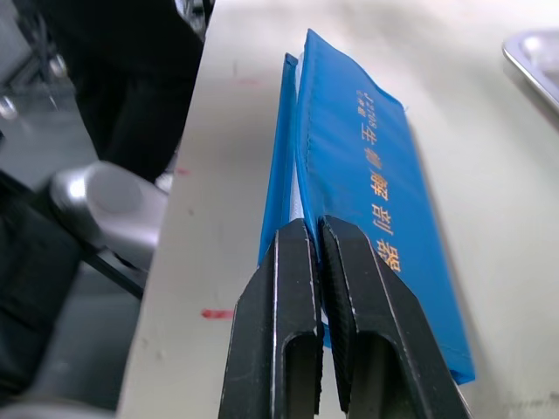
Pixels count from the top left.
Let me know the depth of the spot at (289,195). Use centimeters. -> I'd say 13 cm.
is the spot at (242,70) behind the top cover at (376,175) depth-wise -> Yes.
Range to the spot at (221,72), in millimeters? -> I'd say 294 mm.
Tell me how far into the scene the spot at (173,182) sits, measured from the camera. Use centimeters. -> It's roughly 20 cm from the lens.
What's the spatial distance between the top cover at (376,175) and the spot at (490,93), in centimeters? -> 17 cm
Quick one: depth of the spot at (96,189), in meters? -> The spot at (96,189) sits about 0.34 m away.
